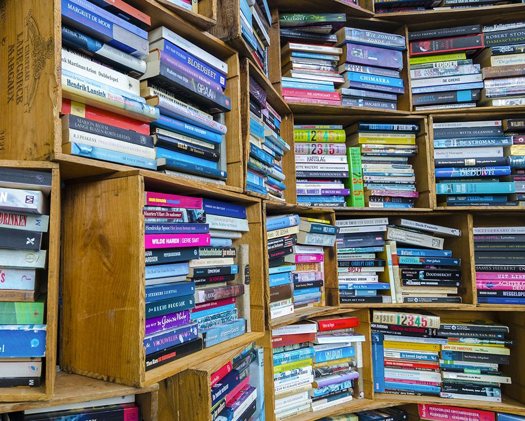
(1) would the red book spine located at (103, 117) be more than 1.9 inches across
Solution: No.
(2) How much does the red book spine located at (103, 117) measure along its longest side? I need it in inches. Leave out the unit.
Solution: 8.4
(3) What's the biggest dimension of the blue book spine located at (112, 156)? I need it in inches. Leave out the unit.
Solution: 7.9
